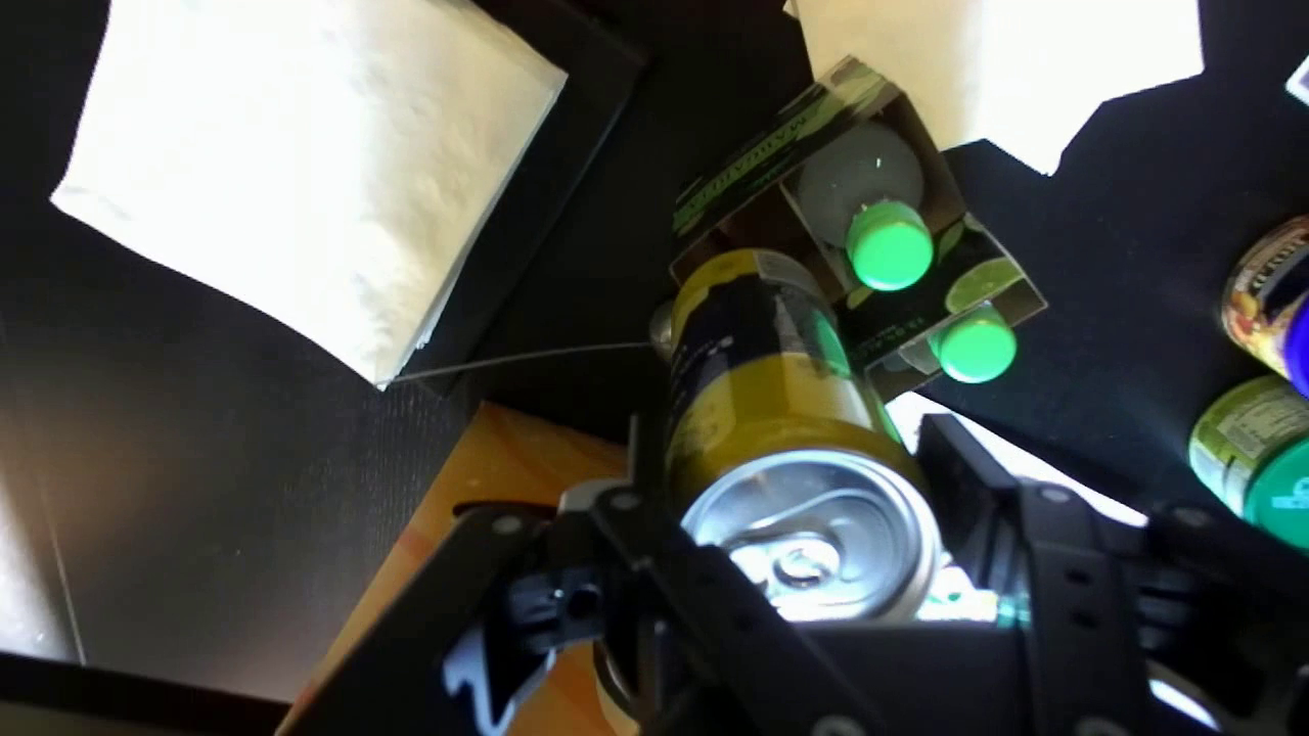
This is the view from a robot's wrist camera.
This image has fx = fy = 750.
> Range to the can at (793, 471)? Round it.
Roughly 15 cm from the viewpoint.
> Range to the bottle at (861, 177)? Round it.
Roughly 27 cm from the viewpoint.
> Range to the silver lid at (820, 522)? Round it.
Roughly 15 cm from the viewpoint.
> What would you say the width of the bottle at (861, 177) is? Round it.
4 cm
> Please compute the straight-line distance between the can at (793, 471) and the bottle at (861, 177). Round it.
Straight line: 16 cm.
